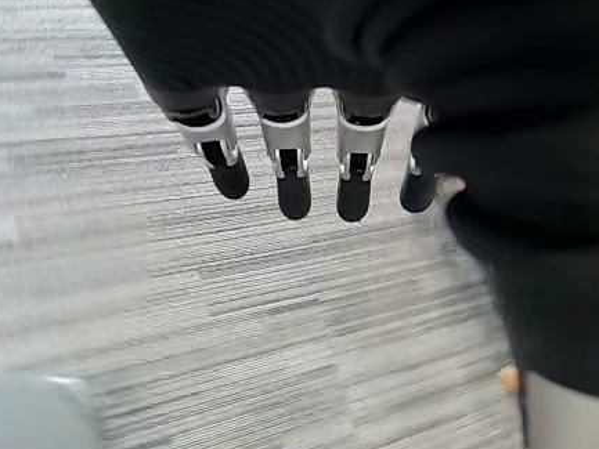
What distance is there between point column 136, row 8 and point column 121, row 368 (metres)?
Somewhere around 0.552 m.

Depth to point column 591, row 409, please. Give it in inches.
That's 2.6 in.

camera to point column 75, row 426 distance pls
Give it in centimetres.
The camera is 50.8 cm from point column 75, row 426.

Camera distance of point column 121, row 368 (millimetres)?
The depth is 545 mm.

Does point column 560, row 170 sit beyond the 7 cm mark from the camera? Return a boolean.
false

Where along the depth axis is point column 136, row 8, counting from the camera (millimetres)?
Close to 75 mm.

